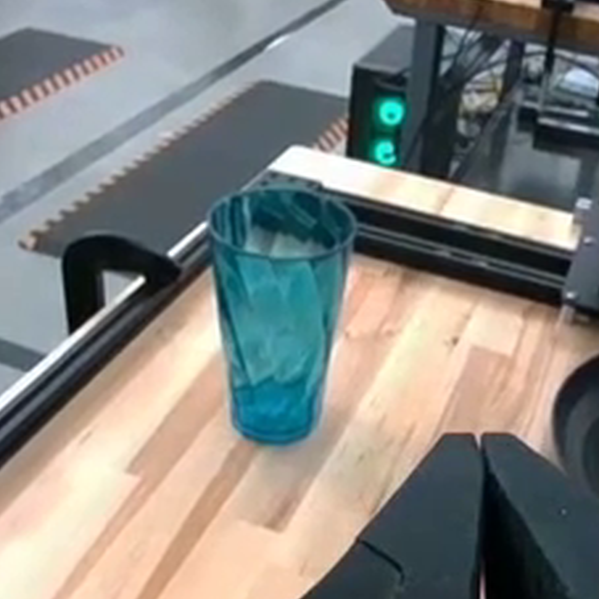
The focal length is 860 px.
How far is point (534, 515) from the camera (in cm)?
8.1
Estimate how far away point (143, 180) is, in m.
2.763
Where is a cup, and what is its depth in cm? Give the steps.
Position in the image: (281, 228)
Edges: (282, 188), (282, 441)
Apparent size = 441 - 188 = 253 px
Physical size ≈ 17.3 cm
Depth = focal length * physical size / apparent size = 860 * 17.3 / 253 = 58.8 cm
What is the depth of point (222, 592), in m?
0.491
